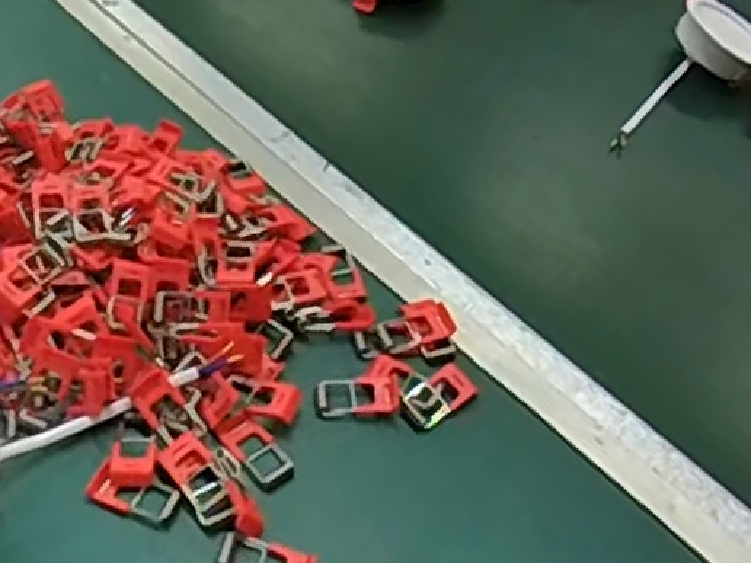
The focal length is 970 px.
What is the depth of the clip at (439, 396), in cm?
45.1
